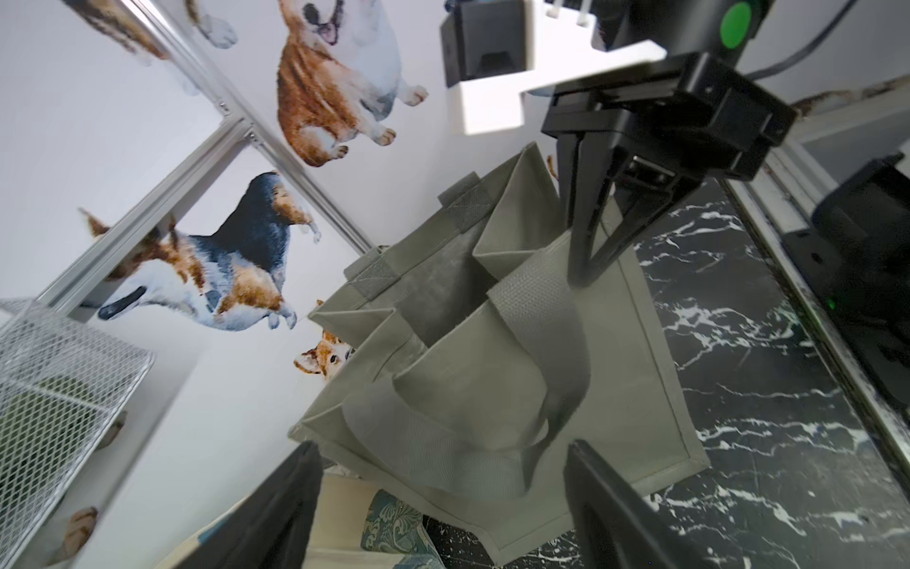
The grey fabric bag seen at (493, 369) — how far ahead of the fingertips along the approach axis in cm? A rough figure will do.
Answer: It's 9 cm.
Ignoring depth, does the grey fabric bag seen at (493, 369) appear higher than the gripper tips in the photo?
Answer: Yes.
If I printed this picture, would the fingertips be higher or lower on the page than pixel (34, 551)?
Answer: In the picture, the fingertips appear higher than pixel (34, 551).
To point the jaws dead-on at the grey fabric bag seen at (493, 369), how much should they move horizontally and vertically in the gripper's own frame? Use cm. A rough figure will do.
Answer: Move the gripper 3 cm right and 5 cm down.
